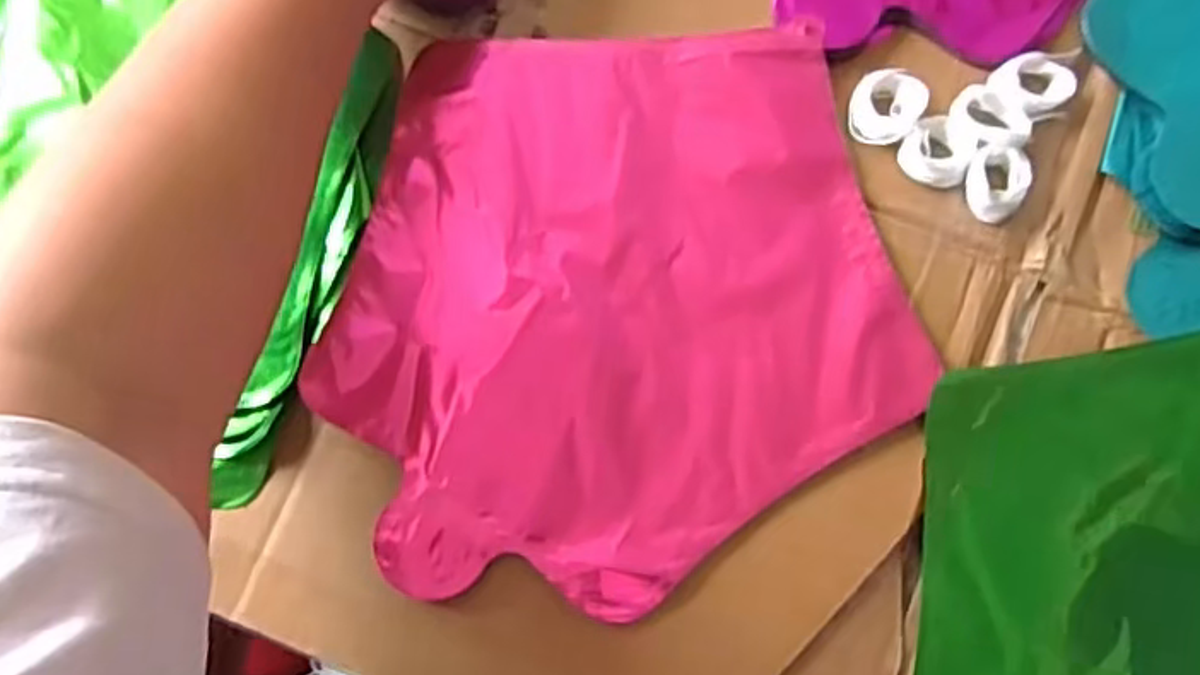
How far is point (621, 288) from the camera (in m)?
0.376
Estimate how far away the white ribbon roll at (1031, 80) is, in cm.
39.3
